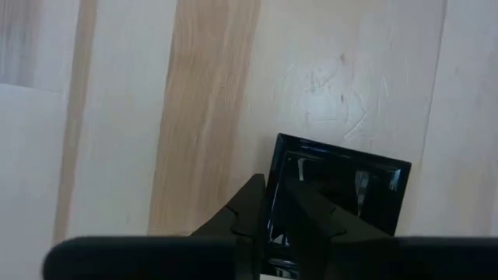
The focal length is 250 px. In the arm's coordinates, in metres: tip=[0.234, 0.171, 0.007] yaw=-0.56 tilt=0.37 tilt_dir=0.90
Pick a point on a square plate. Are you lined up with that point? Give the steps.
Square plate: pixel (341, 190)
Where the gripper would land: (269, 180)
Gap right in the picture ≈ 0.028 m
Gap up in the picture ≈ -0.001 m
Picture right, in the arm's axes = (cos(yaw), sin(yaw)) = (cos(-0.56), sin(-0.56)) = (0.847, -0.531)
Picture up, in the arm's axes = (-sin(yaw), cos(yaw)) = (0.531, 0.847)
Move = gap right × picture right + gap up × picture up = 0.028 × (0.847, -0.531) + (-0.001) × (0.531, 0.847) = (0.023, -0.016) m
New position = tip + move = (0.234, 0.171) + (0.023, -0.016) = (0.257, 0.155) m
Distance to move = √(0.023² + (-0.016)²) = 0.028 m
Lined up (within 0.02 m)? 0.028 ≥ 0.02, so no
